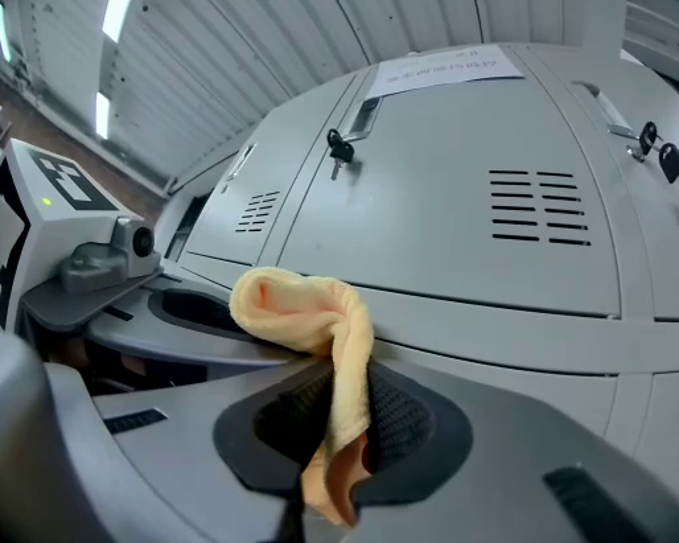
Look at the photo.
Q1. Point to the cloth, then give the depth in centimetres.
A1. (311, 317), 9.6 centimeters

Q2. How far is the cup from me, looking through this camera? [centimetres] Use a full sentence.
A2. This photo doesn't show any cup.

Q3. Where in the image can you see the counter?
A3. I can't spot any counter.

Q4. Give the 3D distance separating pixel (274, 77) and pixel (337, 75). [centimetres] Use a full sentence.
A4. The distance separating pixel (274, 77) and pixel (337, 75) is roughly 55.9 centimeters.

